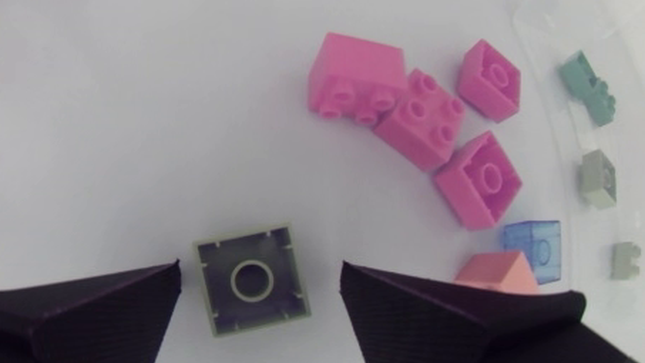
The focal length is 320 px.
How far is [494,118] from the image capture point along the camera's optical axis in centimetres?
16.1

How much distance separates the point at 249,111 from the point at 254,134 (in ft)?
0.03

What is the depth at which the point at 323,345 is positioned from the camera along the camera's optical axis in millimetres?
116

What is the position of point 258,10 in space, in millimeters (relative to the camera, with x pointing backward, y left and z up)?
(-142, 29, 85)

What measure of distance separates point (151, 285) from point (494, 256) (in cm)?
13.6

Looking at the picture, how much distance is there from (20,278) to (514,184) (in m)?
0.22

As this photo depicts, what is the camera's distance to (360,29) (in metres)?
0.16

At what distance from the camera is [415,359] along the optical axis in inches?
2.66

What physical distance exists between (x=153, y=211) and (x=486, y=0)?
266 mm

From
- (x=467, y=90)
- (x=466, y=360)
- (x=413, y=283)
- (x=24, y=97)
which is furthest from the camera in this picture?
(x=467, y=90)

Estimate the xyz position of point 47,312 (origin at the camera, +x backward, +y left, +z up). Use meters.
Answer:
(-0.038, 0.047, -0.023)

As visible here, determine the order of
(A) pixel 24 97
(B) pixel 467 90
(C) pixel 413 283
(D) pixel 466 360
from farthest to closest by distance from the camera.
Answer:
(B) pixel 467 90, (A) pixel 24 97, (C) pixel 413 283, (D) pixel 466 360

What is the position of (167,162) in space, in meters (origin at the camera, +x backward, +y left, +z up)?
(-0.115, 0.060, 0.007)

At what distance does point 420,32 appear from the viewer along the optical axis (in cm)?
16.8

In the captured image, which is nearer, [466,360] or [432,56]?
[466,360]

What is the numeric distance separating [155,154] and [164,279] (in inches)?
2.05

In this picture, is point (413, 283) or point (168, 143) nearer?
point (413, 283)

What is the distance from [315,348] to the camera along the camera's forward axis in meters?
0.12

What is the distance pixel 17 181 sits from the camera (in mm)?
93

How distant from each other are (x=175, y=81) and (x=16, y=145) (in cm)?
8.2

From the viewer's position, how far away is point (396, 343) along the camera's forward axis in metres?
0.08

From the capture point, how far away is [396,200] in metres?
0.14

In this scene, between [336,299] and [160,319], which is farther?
[336,299]
